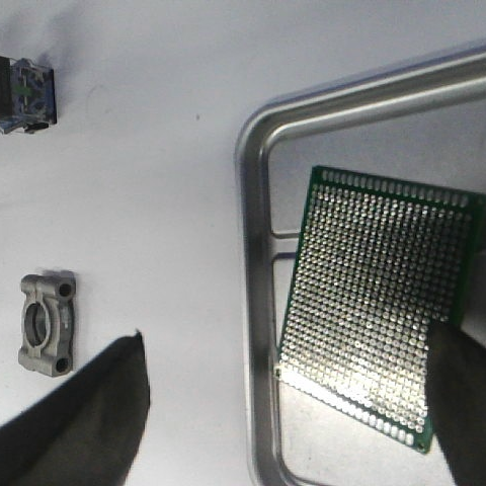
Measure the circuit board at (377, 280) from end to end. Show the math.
Actual size ≈ 8.0 cm
Edges: (346, 413), (402, 181)
Apparent size = √((402 − 346)² + (413 − 181)²) = 239 px
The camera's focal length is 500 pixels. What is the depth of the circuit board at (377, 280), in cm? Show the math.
Distance = focal length × actual size / apparent size = 500 × 8.0 / 239 = 16.7 cm
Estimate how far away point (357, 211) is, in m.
0.165
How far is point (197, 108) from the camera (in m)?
0.218
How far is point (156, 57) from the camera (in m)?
0.235
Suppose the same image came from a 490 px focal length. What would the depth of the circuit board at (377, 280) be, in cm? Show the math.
Distance = focal length × actual size / apparent size = 490 × 8.0 / 239 = 16.4 cm
